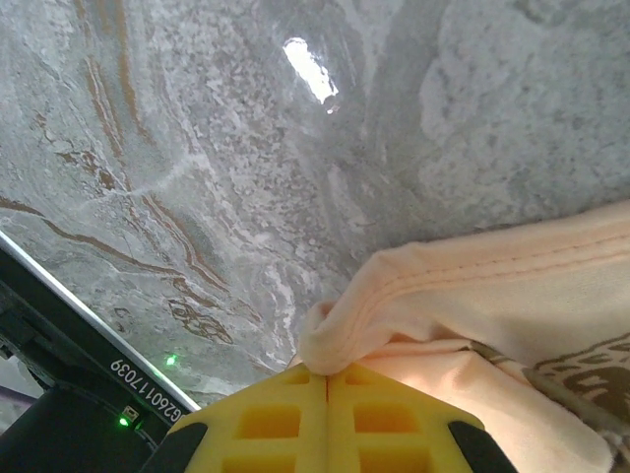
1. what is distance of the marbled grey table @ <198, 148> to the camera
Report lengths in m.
Approximately 0.087m.
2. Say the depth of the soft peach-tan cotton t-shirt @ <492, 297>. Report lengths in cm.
Approximately 7.8cm.
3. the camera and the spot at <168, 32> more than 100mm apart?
Nope.
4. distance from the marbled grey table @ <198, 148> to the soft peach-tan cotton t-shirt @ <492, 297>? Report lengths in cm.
Approximately 7.1cm.
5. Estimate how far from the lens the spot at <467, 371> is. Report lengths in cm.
Approximately 8.9cm.
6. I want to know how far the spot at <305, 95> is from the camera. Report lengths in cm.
Approximately 7.1cm.
